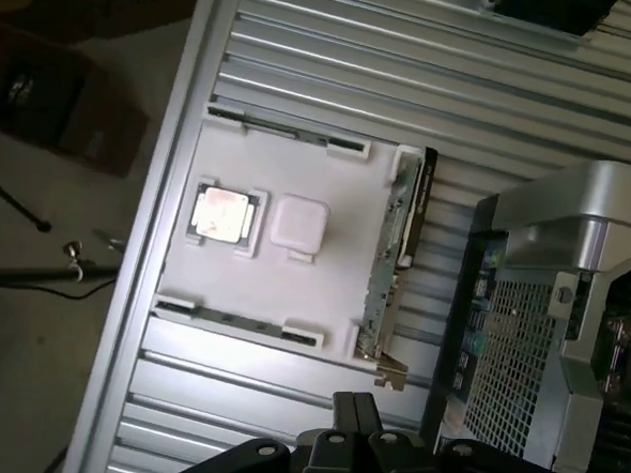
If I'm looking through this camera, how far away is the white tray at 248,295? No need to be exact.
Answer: 37 centimetres
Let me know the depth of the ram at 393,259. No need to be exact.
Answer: 30 centimetres
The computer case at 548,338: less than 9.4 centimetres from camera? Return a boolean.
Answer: false
